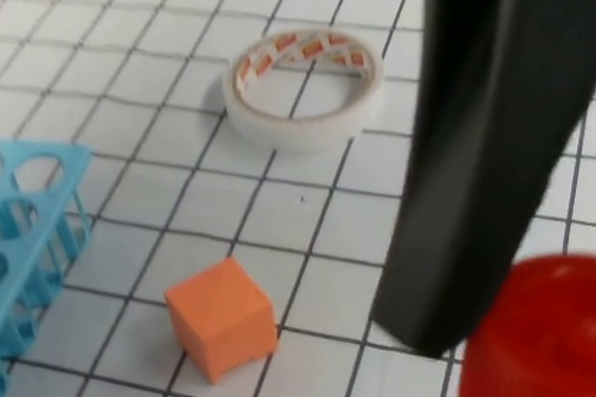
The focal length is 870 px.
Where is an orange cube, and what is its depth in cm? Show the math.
Pixel: (221, 318)
Endpoints: (199, 273), (247, 363)
Span in pixels = sqrt((247 - 199)^2 + (363 - 273)^2) = 102 px
True span ≈ 4.6 cm
Depth = focal length * true span / span in pixels = 870 * 4.6 / 102 = 39.2 cm
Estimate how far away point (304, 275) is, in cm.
43.1
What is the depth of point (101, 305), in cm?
43.4
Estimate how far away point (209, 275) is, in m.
0.389
